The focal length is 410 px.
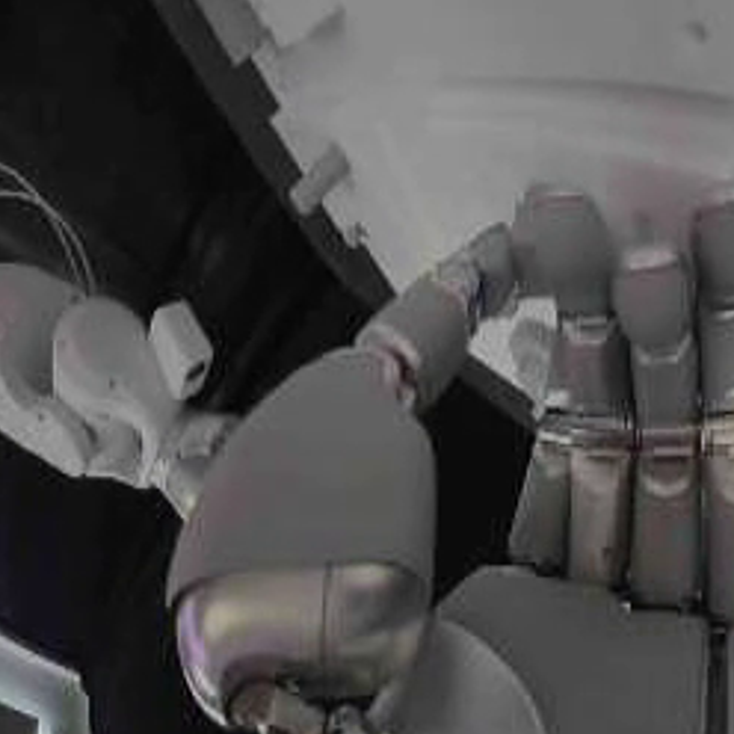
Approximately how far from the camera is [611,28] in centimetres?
6.2

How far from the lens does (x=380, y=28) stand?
0.444 feet

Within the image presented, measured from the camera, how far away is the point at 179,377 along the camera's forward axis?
281 millimetres

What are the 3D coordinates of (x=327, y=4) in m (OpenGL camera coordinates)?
(-0.024, 0.116, -0.144)

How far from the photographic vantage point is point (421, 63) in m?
0.124

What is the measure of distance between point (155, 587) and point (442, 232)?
5.081ft

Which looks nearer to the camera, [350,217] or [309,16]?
[309,16]

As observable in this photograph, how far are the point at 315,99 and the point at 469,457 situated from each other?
67.8 cm

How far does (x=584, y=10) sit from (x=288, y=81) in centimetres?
23.0

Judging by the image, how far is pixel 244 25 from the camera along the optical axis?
19.0cm

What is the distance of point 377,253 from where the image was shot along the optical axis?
0.344 metres

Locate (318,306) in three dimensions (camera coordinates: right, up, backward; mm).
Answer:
(-175, 170, -1462)

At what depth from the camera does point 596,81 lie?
80mm

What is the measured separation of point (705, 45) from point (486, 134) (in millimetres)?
78

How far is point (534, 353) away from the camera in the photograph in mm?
204

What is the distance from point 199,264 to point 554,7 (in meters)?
1.241

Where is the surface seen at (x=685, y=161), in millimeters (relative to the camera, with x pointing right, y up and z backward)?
(69, 38, -67)

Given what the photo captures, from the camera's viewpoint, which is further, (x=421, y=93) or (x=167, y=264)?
(x=167, y=264)

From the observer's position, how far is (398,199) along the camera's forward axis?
22.3 cm

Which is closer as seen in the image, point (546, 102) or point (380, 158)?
point (546, 102)

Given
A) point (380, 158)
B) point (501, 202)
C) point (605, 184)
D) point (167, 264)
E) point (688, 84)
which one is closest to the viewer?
point (688, 84)

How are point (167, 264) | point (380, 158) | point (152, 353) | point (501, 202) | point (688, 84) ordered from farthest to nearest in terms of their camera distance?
1. point (167, 264)
2. point (152, 353)
3. point (380, 158)
4. point (501, 202)
5. point (688, 84)

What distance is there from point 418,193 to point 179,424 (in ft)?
0.733
